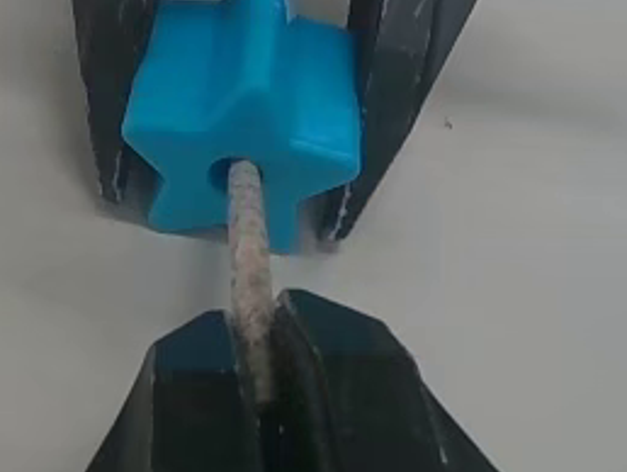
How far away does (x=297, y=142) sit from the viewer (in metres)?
0.137

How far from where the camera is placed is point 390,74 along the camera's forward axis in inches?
5.83

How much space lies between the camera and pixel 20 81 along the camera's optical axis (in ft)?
0.526

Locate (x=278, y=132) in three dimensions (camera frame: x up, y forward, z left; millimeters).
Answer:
(14, 135, 5)

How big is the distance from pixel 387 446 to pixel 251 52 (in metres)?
0.082

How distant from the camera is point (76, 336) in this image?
13.2cm

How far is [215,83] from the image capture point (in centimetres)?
14.1

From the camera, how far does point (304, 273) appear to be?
15.2 cm

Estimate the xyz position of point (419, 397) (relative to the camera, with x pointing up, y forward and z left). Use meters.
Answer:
(-0.012, 0.075, -0.008)

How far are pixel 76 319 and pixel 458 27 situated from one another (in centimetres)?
7.3

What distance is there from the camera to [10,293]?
13.3 cm

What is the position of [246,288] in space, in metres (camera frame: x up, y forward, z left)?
(-0.006, 0.101, 0.007)

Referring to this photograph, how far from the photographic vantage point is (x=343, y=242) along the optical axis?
0.158 metres

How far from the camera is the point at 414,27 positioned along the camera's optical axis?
0.491 feet
